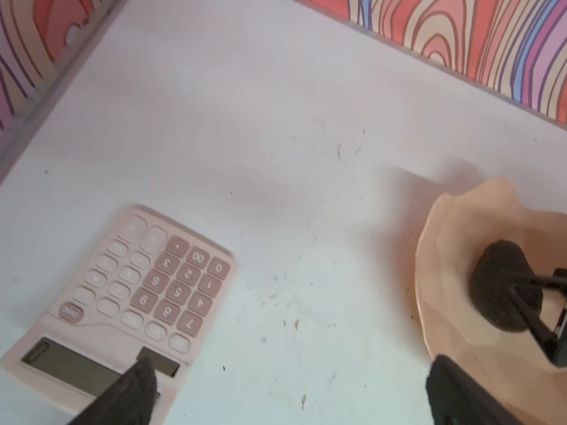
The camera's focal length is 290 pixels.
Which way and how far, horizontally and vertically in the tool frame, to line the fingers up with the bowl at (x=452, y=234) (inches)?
To center the bowl at (x=452, y=234) on the tool axis, the gripper moves 7.7 in right and 3.5 in down.
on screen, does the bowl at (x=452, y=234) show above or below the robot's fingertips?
The bowl at (x=452, y=234) appears above the robot's fingertips in the image.
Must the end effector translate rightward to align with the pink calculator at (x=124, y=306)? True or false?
False
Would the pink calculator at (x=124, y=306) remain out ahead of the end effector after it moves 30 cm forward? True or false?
False
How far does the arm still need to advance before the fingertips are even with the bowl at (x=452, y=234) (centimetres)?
Roughly 23.1 cm ahead of the tips.
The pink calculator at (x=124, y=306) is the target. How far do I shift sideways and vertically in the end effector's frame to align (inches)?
It's 5.4 in left and 3.5 in down in the gripper's frame.
